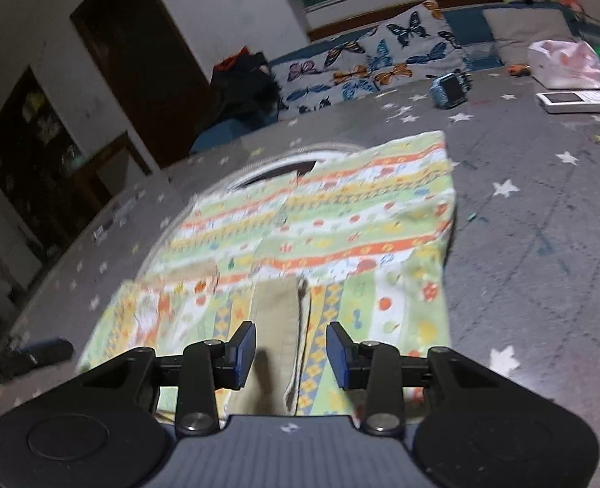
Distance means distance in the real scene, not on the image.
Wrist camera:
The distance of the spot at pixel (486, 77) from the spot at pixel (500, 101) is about 0.127 m.
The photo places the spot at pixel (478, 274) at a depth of 0.178 m.
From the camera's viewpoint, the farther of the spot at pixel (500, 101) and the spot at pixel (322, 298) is the spot at pixel (500, 101).
